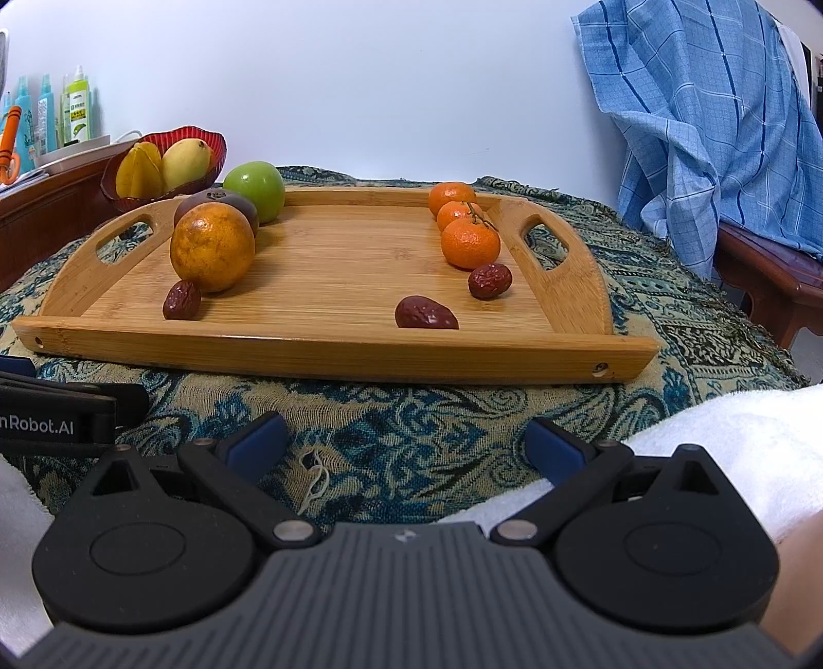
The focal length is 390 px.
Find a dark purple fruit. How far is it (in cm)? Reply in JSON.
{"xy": [415, 312], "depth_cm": 17.7}
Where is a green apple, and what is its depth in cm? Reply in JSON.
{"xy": [255, 179], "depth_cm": 29.4}
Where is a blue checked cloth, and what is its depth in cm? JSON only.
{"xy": [678, 54], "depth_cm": 40.5}
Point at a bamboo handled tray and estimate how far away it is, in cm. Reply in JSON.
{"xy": [327, 279], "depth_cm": 23.5}
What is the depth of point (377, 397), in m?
0.168
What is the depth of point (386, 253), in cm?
26.8
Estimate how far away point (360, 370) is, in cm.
16.5
